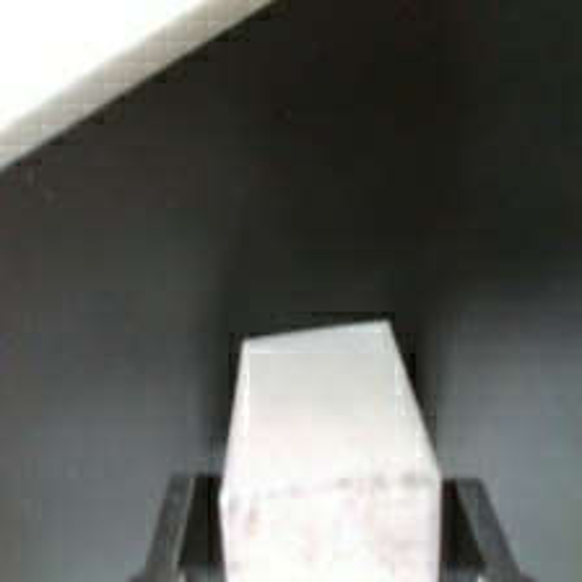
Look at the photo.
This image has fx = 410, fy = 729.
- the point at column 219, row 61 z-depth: 0.084 meters
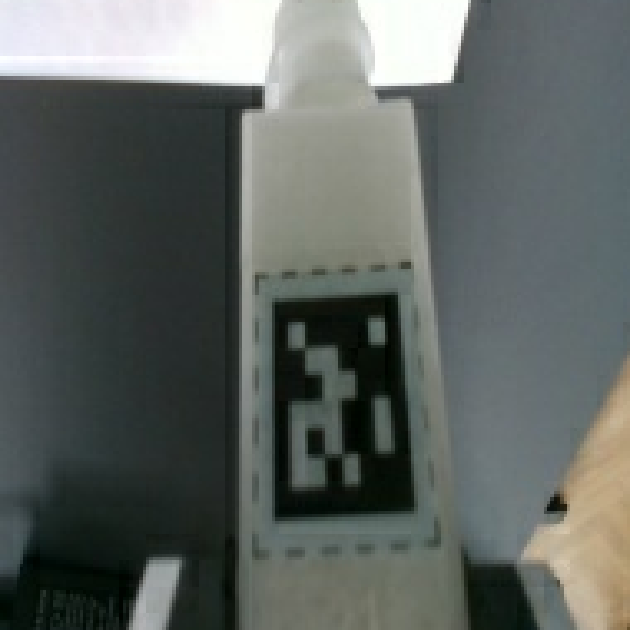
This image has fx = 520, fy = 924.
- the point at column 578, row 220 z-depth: 0.268 meters
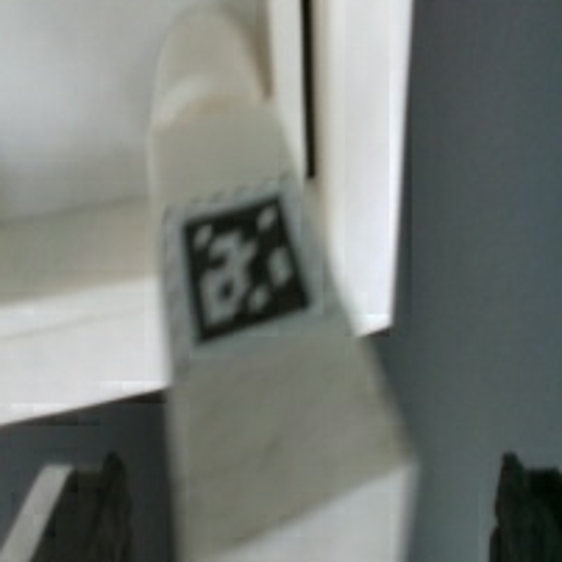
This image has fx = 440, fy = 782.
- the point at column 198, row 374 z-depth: 0.068 meters
